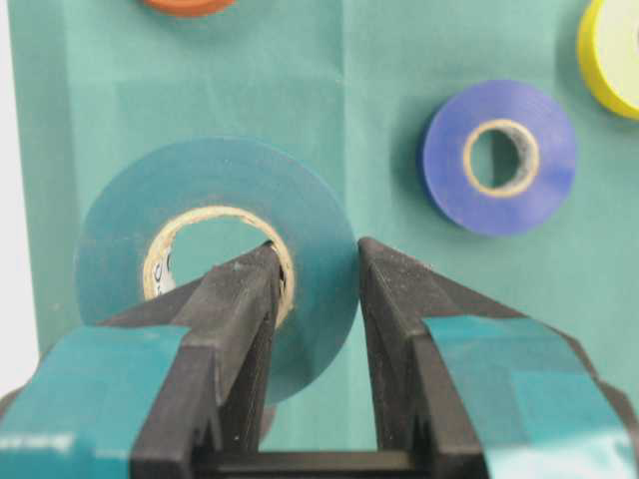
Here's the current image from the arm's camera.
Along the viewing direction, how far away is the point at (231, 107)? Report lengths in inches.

Roughly 12.5 in.

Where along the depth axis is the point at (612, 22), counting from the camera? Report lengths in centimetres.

Roughly 30.8 cm.

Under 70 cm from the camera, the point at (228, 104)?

Yes.

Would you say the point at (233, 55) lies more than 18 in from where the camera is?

No.

